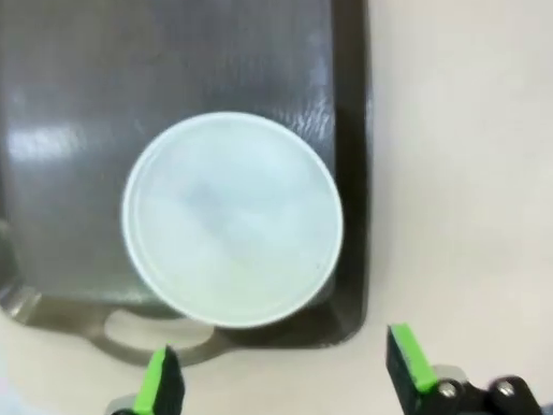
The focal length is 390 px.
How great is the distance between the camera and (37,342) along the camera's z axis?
0.842 feet

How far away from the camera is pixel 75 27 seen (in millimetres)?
202

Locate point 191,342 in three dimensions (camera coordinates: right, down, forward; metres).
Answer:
(-0.059, 0.096, 0.260)

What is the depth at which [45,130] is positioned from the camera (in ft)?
0.71

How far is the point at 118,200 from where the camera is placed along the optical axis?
0.756 feet

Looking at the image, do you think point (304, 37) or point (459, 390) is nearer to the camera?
point (459, 390)

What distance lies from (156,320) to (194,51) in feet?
0.59

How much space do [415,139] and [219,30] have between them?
0.457 feet

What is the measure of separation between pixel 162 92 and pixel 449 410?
211 mm

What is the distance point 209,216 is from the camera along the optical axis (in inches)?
8.66

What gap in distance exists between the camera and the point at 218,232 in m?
0.22

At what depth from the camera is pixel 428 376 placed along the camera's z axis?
97 mm

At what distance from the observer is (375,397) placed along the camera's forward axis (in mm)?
284

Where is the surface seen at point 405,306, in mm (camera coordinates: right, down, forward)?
(94, 72, 266)

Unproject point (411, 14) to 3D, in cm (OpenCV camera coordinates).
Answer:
(8.9, -12.3, 22.0)

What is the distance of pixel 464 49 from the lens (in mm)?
227

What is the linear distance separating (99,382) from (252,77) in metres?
0.26

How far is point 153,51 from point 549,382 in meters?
0.46

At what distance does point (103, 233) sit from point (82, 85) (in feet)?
0.31

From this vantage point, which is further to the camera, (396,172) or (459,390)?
(396,172)

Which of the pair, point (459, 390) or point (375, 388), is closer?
point (459, 390)
